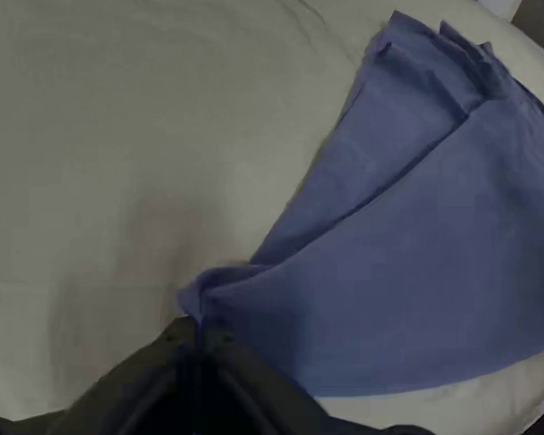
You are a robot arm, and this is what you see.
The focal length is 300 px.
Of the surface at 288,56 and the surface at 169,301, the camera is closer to the surface at 169,301.
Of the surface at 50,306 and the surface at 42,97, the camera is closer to the surface at 50,306.
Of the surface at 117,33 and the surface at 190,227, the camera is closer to the surface at 190,227.
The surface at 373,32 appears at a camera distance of 29.6 cm.
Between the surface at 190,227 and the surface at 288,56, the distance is 16.8 cm.
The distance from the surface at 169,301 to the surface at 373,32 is 34.2 cm.
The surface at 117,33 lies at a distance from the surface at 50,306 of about 22.2 cm.
